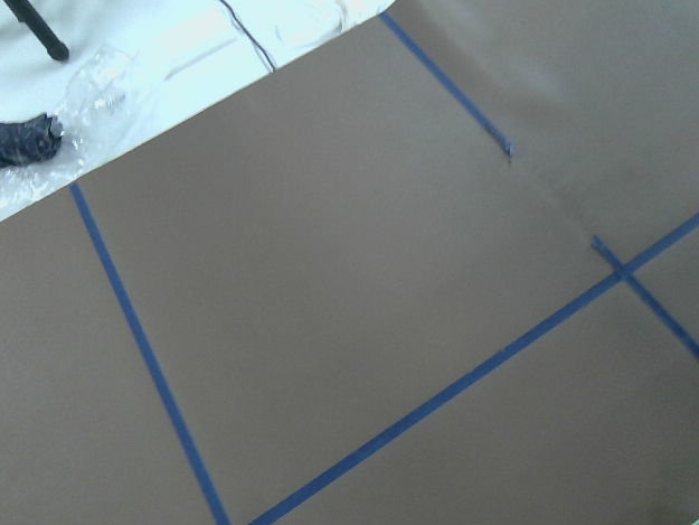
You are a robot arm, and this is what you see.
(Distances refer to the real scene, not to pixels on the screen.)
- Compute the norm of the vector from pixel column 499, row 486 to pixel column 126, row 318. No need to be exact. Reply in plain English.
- The 3D distance between pixel column 499, row 486 and pixel column 126, row 318 comes to 36 centimetres.
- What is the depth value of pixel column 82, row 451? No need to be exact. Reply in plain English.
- Pixel column 82, row 451 is at a depth of 45 centimetres.
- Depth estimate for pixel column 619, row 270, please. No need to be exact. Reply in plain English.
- Pixel column 619, row 270 lies at roughly 47 centimetres from the camera.
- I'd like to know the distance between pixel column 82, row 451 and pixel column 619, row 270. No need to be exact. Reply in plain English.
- The direct distance between pixel column 82, row 451 and pixel column 619, row 270 works out to 50 centimetres.
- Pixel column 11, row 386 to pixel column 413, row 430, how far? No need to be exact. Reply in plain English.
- Pixel column 413, row 430 lies at a distance from pixel column 11, row 386 of about 37 centimetres.
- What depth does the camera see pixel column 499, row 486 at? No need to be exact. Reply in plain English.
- Pixel column 499, row 486 lies at roughly 41 centimetres from the camera.
